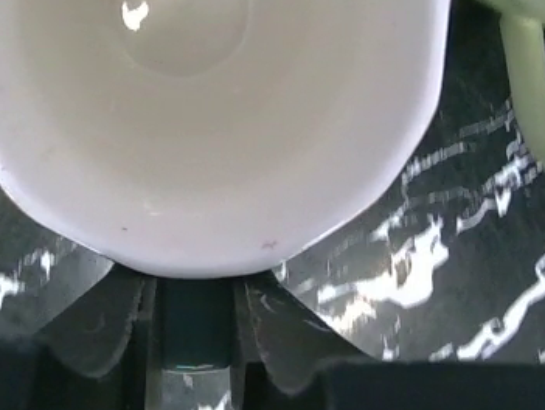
[request] How far does point [275, 84] lie from the point of view of this shot (cm)? Leave out the unit.
[reply] 12.4
[request] How far into the scene is point [461, 87], counting from the camera (cm)? Leave out the unit.
[reply] 23.3
[request] Relative to the camera, is point [183, 42] nearer than point [93, 306]?
[reply] no
[request] Would you say point [365, 336] sits under 10 centimeters away from the camera?
[reply] no
[request] Is point [451, 66] more distant from the camera than 10 centimeters?
[reply] yes
